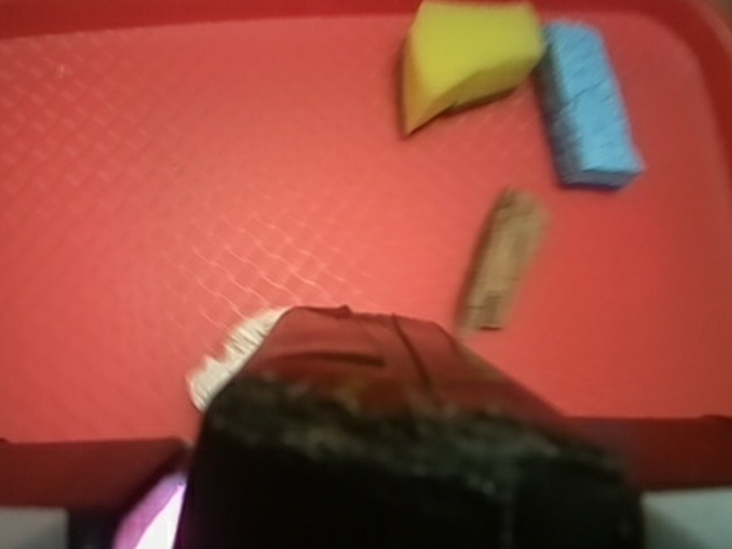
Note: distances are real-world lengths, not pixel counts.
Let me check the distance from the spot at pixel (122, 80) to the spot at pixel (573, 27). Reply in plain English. My estimate is 195 millimeters.
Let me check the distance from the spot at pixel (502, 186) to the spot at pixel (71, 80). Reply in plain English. My estimate is 188 millimeters.
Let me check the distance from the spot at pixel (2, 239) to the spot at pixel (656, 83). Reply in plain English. My estimate is 303 millimeters.
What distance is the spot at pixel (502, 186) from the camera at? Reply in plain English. It's roughly 248 millimeters from the lens.
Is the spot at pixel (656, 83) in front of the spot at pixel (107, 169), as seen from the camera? no
